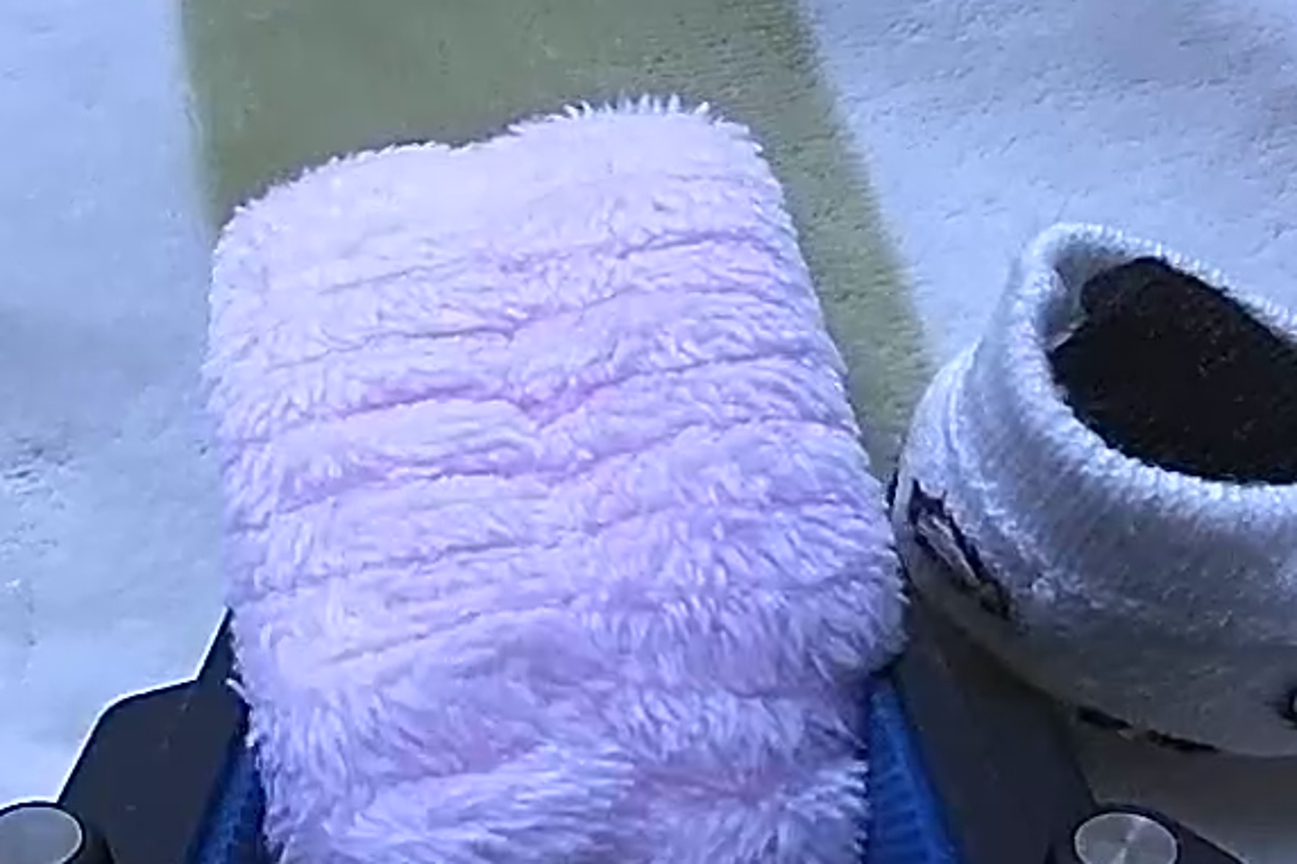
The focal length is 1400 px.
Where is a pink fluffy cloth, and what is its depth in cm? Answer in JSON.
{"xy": [561, 547], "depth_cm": 9.3}
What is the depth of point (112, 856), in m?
0.07
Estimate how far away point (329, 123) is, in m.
0.15
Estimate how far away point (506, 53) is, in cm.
15.6
